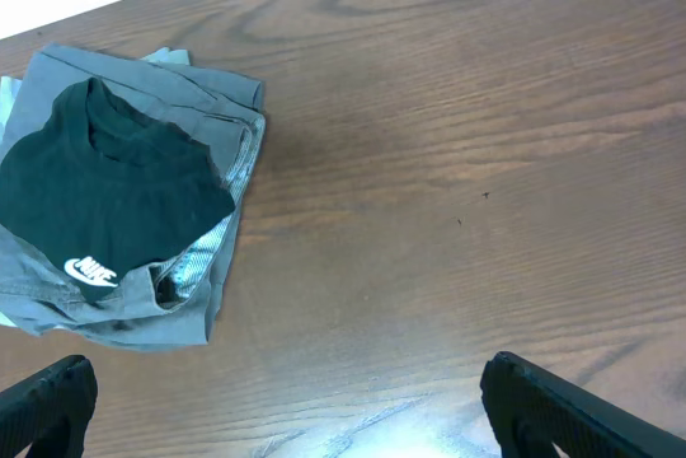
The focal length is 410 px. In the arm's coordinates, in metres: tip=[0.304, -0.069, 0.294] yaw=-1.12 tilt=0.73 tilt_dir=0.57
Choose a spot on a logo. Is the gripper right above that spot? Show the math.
Logo: at (81, 269)
Where the gripper would land: (323, 351)
Gap right in the image ~ -0.189 m
Gap up in the image ~ 0.062 m
Image right, in the arm's axes = (cos(yaw), sin(yaw)) = (cos(-1.12), sin(-1.12)) = (0.436, -0.900)
Image up, in the arm's axes = (-sin(yaw), cos(yaw)) = (0.900, 0.436)
Move = gap right * image right + gap up * image up = -0.189 * (0.436, -0.900) + 0.062 * (0.900, 0.436) = (-0.027, 0.197) m
Goal = tip + move = (0.304, -0.069) + (-0.027, 0.197) = (0.277, 0.128) m
Length of the move = sqrt((-0.027)**2 + 0.197**2) = 0.199 m
Lined up (within 0.02 m)? 0.199 >= 0.02, so no
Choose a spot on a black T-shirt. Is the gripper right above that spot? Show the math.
Black T-shirt: at (107, 192)
Where the gripper would land: (323, 351)
Gap right in the image ~ -0.176 m
Gap up in the image ~ 0.126 m
Image right, in the arm's axes = (cos(yaw), sin(yaw)) = (cos(-1.12), sin(-1.12)) = (0.436, -0.900)
Image up, in the arm's axes = (-sin(yaw), cos(yaw)) = (0.900, 0.436)
Move = gap right * image right + gap up * image up = -0.176 * (0.436, -0.900) + 0.126 * (0.900, 0.436) = (0.037, 0.213) m
Goal = tip + move = (0.304, -0.069) + (0.037, 0.213) = (0.341, 0.144) m
Length of the move = sqrt(0.037**2 + 0.213**2) = 0.216 m
Lined up (within 0.02 m)? 0.216 >= 0.02, so no
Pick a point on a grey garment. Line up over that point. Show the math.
Grey garment: at (198, 97)
Where the gripper would land: (323, 351)
Gap right in the image ~ -0.119 m
Gap up in the image ~ 0.242 m
Image right, in the arm's axes = (cos(yaw), sin(yaw)) = (cos(-1.12), sin(-1.12)) = (0.436, -0.900)
Image up, in the arm's axes = (-sin(yaw), cos(yaw)) = (0.900, 0.436)
Move = gap right * image right + gap up * image up = -0.119 * (0.436, -0.900) + 0.242 * (0.900, 0.436) = (0.166, 0.213) m
Goal = tip + move = (0.304, -0.069) + (0.166, 0.213) = (0.470, 0.144) m
Length of the move = sqrt(0.166**2 + 0.213**2) = 0.270 m
Lined up to begin with (within 0.02 m)? 0.270 >= 0.02, so no
